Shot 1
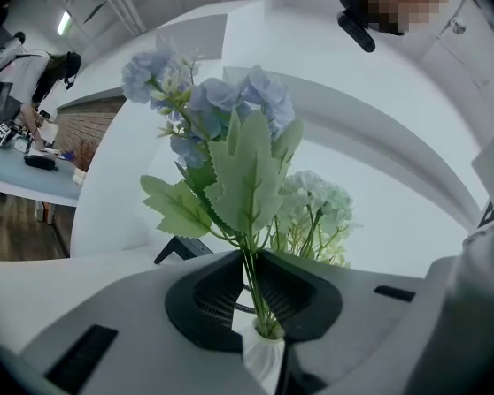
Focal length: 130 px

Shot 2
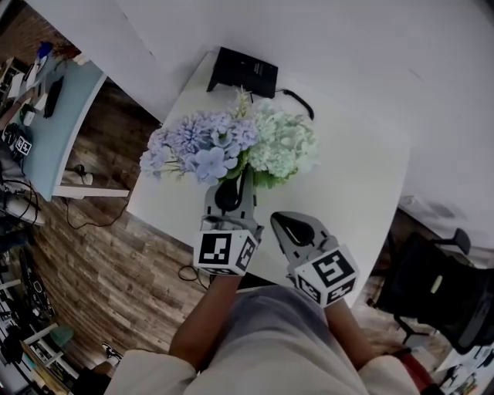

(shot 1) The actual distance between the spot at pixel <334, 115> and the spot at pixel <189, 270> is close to 68.4cm.
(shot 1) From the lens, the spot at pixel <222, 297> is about 7.8cm away.
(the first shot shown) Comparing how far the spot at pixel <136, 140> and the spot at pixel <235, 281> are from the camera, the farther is the spot at pixel <136, 140>.
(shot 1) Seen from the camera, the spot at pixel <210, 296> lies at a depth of 6.7cm.
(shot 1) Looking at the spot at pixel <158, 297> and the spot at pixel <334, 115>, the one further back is the spot at pixel <334, 115>.
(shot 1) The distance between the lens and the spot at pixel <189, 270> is 7.4cm.
